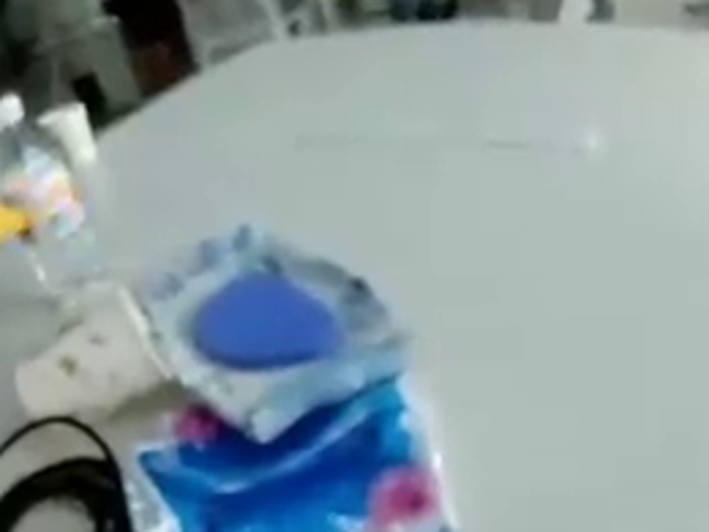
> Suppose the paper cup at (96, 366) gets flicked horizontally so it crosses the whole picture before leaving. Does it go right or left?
right
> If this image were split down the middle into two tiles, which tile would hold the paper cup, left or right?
left
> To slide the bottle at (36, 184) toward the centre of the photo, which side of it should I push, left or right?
left
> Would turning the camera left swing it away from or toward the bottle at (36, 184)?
toward
